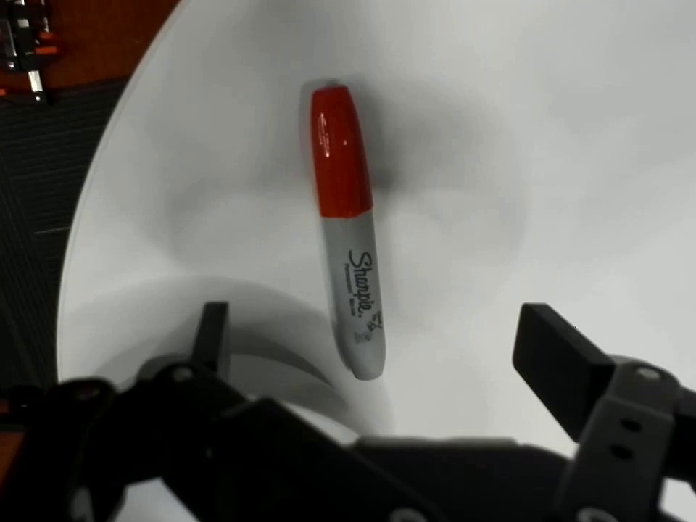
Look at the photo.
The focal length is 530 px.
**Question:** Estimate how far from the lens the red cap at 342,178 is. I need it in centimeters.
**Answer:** It's roughly 21.2cm from the lens.

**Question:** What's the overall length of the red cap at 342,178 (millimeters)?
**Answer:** It comes to about 52mm.

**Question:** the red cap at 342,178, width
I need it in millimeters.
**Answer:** It measures about 20mm.

